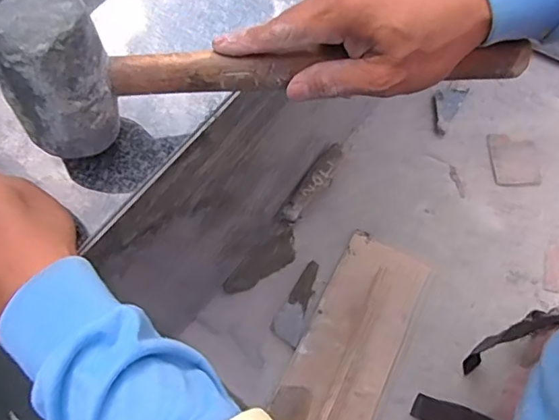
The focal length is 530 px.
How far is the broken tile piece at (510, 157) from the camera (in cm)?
85.0
